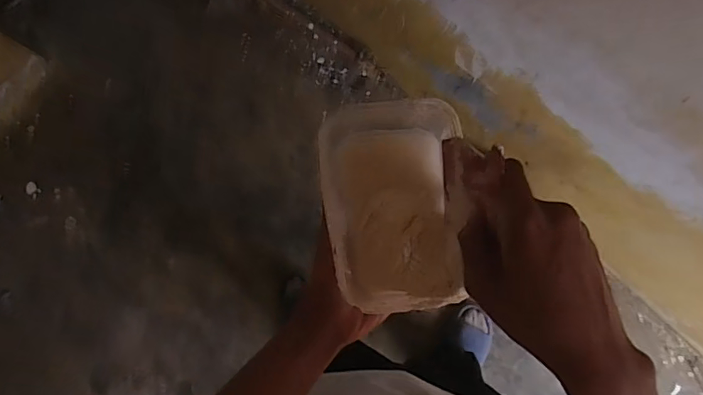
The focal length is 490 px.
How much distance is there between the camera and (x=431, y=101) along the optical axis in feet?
1.375

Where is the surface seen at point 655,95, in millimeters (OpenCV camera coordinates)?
(405, -136, 668)

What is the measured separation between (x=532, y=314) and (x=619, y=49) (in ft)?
1.607

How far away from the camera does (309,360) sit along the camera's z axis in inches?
16.92

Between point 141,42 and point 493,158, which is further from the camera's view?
point 141,42

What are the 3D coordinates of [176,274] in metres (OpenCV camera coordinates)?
(-0.506, 0.224, 1.413)

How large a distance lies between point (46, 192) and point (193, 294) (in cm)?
53.9

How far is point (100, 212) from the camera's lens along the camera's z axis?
56.28 inches

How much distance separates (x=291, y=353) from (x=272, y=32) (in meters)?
1.248

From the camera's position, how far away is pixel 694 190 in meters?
0.762

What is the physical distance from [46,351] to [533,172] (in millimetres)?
1388

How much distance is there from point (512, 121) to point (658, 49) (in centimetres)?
46.2

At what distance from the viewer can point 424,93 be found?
1326 mm

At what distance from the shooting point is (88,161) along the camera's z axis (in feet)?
4.748

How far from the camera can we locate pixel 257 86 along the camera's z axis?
58.62 inches

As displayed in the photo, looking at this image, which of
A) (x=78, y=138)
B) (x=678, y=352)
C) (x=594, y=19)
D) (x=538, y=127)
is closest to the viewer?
(x=594, y=19)

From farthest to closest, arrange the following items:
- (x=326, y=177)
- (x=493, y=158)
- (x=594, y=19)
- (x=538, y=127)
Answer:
1. (x=538, y=127)
2. (x=594, y=19)
3. (x=326, y=177)
4. (x=493, y=158)

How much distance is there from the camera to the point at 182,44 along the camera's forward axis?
1.497 metres

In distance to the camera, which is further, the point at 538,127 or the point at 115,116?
the point at 115,116

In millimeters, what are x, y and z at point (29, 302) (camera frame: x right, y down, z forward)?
(-909, 297, 1368)

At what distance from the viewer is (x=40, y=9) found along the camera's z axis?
148.6 cm
